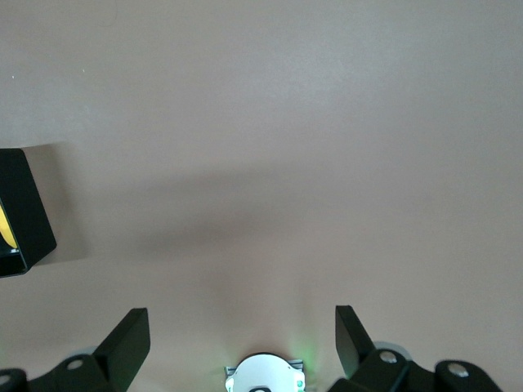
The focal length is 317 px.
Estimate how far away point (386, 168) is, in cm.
62.6
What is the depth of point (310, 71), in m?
0.59
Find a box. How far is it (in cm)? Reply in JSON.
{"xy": [24, 212], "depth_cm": 60.0}
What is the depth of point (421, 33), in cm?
56.4
